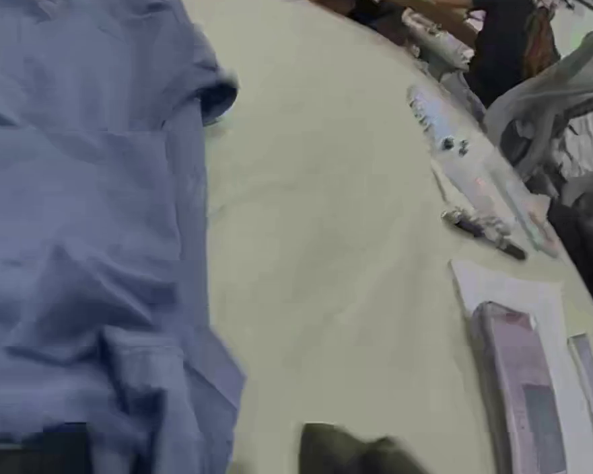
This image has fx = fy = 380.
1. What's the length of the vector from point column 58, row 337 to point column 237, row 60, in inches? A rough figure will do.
Around 15 in.
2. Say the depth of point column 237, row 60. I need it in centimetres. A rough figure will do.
Around 42 cm.
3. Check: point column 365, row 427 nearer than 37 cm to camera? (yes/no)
Yes.
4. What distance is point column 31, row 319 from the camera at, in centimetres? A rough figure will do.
Around 10 cm.
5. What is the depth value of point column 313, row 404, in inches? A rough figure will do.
Around 7 in.
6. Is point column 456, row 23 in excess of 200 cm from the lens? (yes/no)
No.
